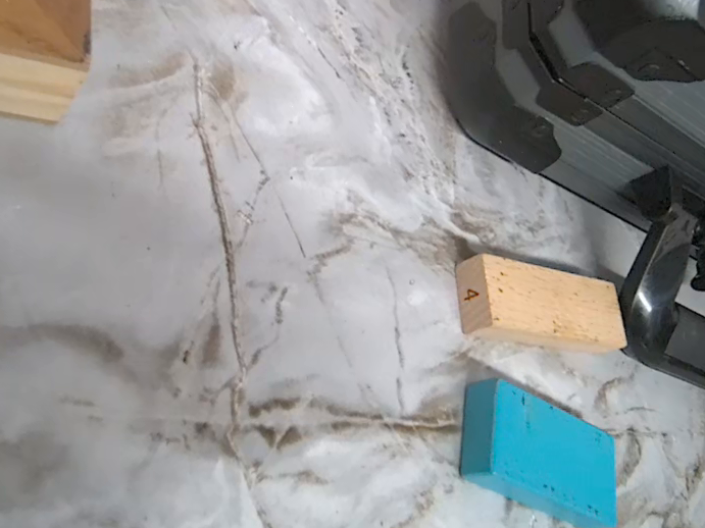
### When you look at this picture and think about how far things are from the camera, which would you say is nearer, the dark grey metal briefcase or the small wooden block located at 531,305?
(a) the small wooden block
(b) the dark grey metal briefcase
(b) the dark grey metal briefcase

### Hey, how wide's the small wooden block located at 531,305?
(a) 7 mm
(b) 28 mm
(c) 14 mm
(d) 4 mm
(b) 28 mm

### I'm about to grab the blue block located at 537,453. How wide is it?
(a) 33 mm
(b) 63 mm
(a) 33 mm

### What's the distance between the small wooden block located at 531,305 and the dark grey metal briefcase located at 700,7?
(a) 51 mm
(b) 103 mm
(b) 103 mm

